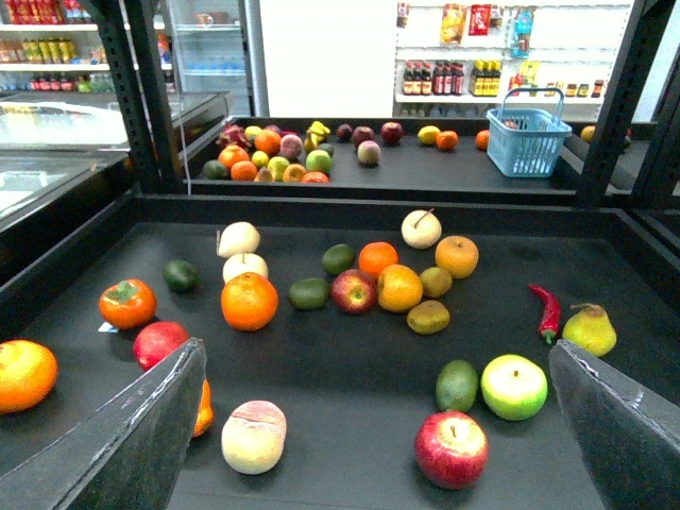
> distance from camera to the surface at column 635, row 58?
0.883 meters
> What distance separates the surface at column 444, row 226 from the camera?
1.067 meters
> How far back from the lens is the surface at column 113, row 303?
0.696 meters
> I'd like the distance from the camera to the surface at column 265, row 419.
0.509 meters
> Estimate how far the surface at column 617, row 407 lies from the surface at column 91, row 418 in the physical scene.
0.094 meters
